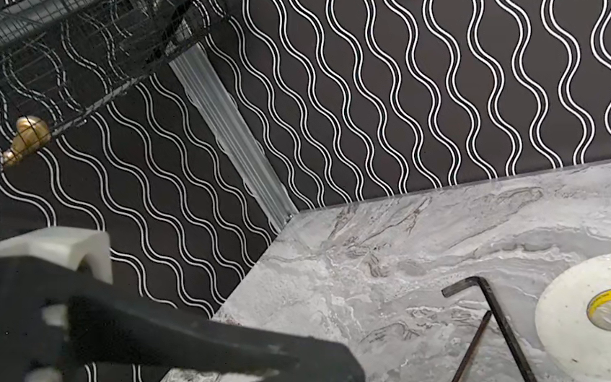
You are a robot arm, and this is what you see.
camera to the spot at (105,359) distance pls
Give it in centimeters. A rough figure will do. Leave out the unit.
11
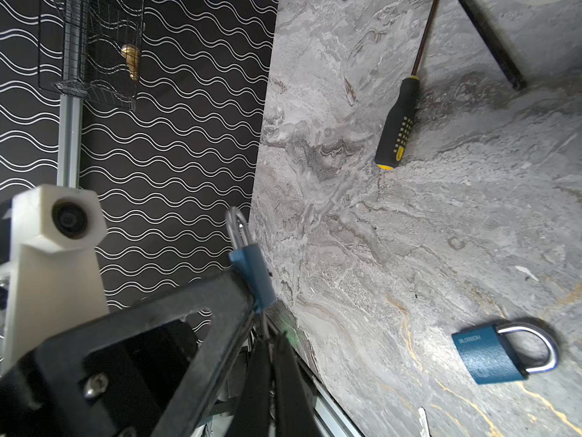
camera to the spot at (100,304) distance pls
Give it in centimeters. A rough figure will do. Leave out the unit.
13
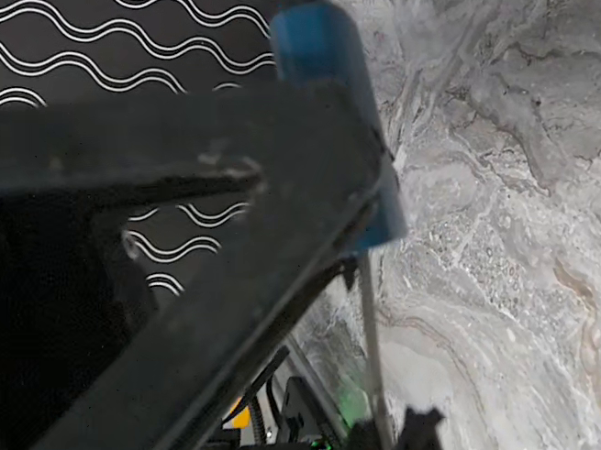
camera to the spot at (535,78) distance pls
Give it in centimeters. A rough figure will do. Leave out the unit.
30
